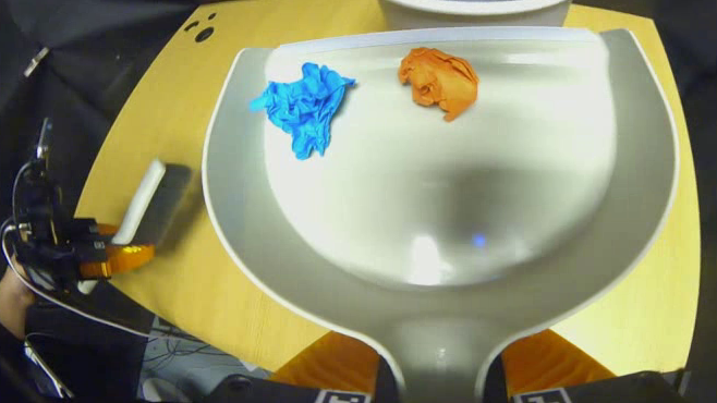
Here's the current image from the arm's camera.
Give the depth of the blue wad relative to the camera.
It's roughly 16.7 cm from the lens.

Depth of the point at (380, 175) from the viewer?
Approximately 15.4 cm.

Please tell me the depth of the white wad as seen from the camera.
I don't see any white wad in this image.

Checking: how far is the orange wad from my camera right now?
14.3 cm.

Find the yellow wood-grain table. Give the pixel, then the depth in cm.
(175, 112), 58.1 cm

